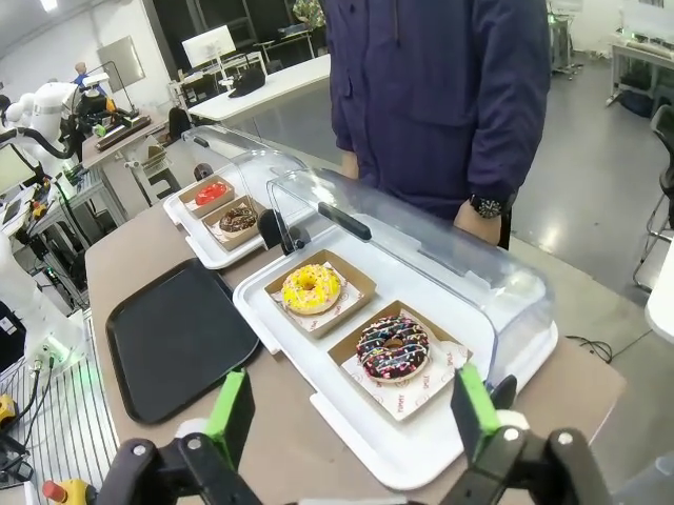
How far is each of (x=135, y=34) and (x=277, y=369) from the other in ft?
17.954

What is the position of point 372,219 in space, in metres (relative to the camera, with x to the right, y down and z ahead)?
(0.044, -0.053, 0.481)

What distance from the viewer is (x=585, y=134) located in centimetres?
228.4

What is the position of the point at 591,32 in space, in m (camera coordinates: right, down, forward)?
(3.059, -2.756, 3.219)

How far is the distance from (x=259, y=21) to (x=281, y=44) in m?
0.622

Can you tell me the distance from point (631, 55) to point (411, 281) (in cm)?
336.4

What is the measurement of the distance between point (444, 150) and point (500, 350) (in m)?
0.369

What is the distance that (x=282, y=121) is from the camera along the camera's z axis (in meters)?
3.738

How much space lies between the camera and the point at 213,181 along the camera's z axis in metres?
1.047

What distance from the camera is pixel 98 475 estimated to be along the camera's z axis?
1.900 ft

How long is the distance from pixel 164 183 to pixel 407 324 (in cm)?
262.5

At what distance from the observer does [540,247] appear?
1.573 m

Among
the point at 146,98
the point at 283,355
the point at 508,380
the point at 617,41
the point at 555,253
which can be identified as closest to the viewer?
the point at 508,380

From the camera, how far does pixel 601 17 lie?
296.4 cm

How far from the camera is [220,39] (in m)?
2.932

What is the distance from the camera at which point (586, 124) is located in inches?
93.92

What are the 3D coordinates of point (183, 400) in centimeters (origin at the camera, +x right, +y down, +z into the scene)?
(-23.3, 21.2, 51.7)

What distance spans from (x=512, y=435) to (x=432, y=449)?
1.134 ft

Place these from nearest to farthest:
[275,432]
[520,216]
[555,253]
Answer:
1. [275,432]
2. [555,253]
3. [520,216]

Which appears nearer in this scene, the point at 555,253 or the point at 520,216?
the point at 555,253

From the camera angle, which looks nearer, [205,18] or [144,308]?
[144,308]

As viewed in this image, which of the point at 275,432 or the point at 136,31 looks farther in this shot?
the point at 136,31

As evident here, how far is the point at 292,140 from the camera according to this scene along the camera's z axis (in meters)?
3.271
